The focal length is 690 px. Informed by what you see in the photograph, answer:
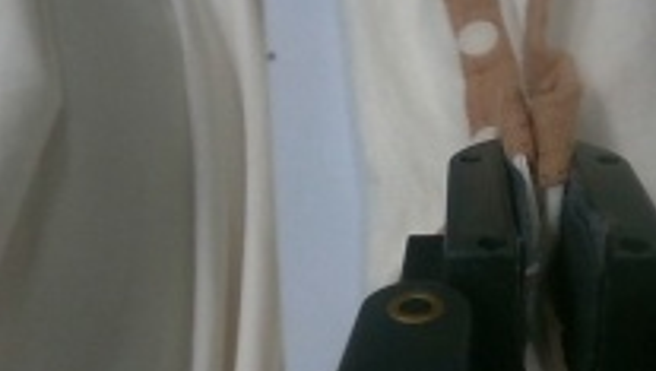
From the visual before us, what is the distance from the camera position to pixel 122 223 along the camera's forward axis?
177mm

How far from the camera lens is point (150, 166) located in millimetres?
187

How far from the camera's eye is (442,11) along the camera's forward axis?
0.494ft

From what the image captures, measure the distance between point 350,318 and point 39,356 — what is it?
69 mm

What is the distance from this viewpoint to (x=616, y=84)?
0.130 metres

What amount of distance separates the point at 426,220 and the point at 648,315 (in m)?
0.060

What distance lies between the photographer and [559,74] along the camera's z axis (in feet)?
0.359

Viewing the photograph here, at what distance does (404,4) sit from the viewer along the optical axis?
0.156 m

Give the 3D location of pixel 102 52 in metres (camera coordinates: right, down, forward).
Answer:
(-0.055, -0.034, 0.188)

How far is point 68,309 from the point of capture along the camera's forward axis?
16.4 cm

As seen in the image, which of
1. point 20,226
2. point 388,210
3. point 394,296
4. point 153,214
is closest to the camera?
point 394,296

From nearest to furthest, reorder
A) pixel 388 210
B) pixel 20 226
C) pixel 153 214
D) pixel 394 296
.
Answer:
pixel 394 296 → pixel 388 210 → pixel 20 226 → pixel 153 214

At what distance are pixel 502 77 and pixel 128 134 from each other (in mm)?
98

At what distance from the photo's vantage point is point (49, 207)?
16.6 cm

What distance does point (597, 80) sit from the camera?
12.7 cm

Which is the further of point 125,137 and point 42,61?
point 125,137

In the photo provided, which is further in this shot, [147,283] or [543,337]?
[147,283]

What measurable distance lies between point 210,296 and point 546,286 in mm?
109

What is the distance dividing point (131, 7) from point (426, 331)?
6.29 inches

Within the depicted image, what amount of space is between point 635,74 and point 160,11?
136mm

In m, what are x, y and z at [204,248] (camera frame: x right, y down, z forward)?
(-0.030, 0.016, 0.185)

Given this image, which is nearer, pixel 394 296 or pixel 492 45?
pixel 394 296

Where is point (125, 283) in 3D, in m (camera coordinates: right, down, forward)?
(-0.046, 0.023, 0.174)
